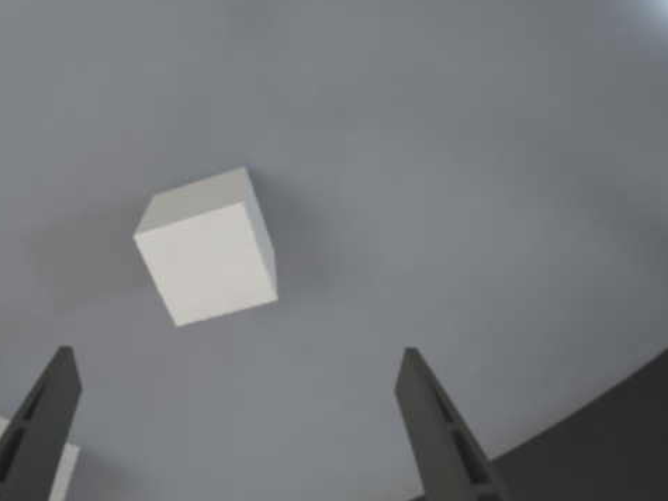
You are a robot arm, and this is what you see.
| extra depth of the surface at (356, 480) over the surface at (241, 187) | 12 centimeters. |
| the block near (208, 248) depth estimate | 15 centimeters. |
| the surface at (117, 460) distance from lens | 25 centimeters. |
